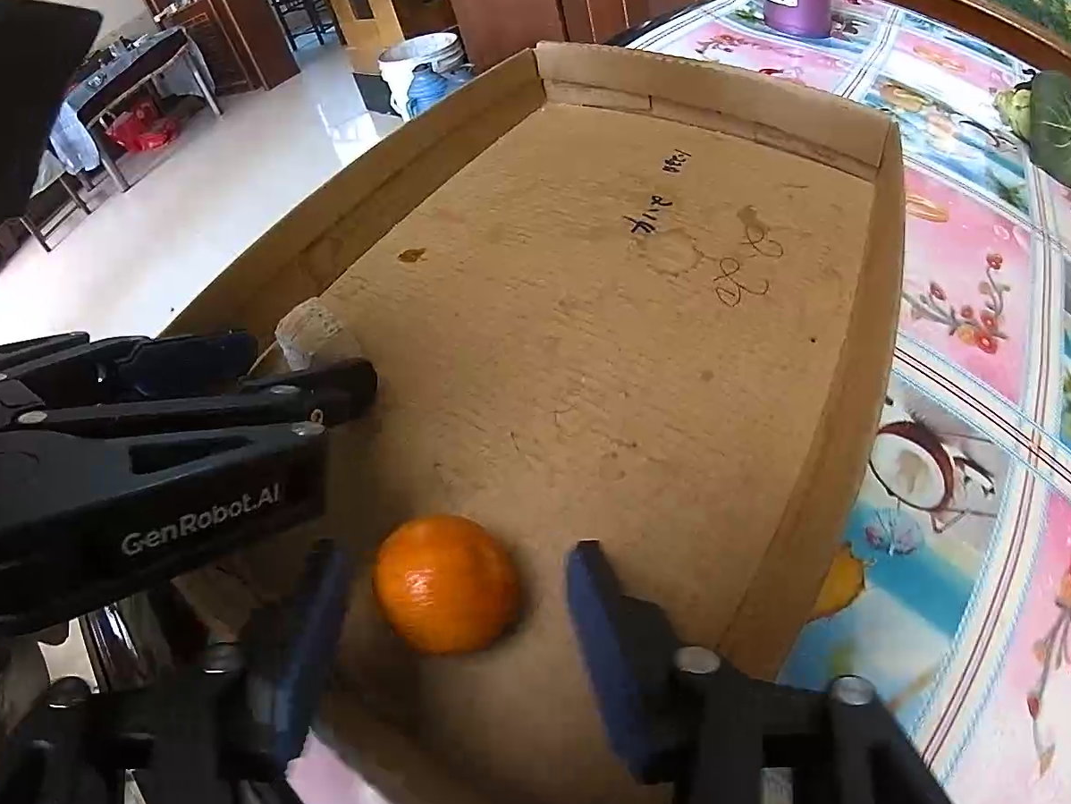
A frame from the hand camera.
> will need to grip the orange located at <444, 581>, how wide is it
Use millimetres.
It's about 35 millimetres across.
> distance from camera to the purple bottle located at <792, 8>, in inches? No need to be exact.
12 inches or so.
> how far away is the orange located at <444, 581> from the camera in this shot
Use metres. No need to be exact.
Somewhere near 0.12 metres.
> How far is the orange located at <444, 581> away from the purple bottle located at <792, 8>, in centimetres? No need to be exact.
That's roughly 49 centimetres.
